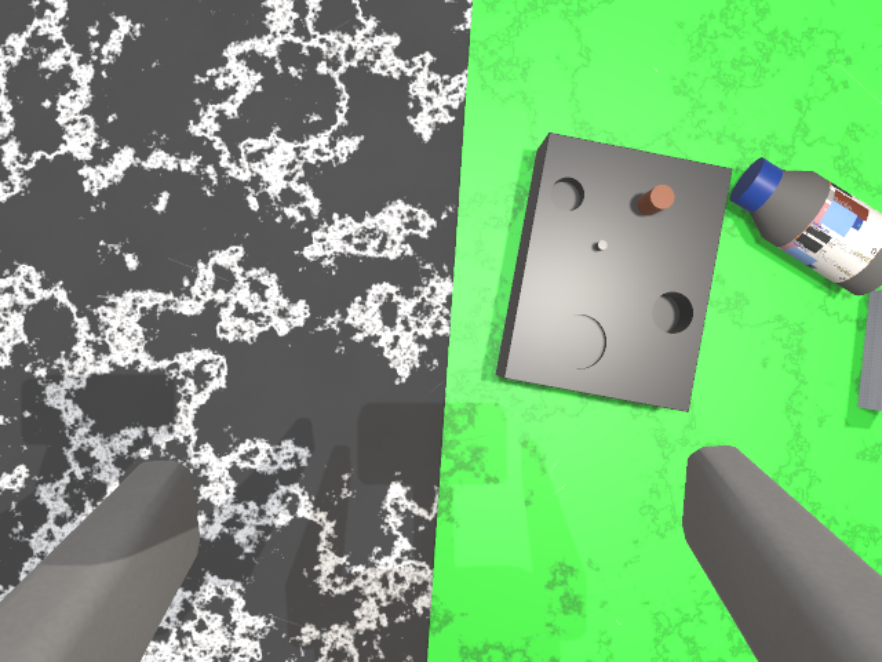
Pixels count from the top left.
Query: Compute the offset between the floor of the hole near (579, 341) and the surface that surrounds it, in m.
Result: 0.004
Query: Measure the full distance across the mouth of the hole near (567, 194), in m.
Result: 0.019
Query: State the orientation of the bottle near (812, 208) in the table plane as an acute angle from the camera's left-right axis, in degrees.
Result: 31
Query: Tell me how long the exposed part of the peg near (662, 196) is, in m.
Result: 0.023
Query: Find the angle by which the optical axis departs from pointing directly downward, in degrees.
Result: 2
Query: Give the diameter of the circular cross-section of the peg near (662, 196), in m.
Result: 0.013
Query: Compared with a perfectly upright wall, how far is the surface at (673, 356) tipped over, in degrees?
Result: 90
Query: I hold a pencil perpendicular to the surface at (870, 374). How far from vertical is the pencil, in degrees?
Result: 90
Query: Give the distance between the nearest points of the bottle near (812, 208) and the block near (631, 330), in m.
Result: 0.011
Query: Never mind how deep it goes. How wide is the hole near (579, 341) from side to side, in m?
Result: 0.031
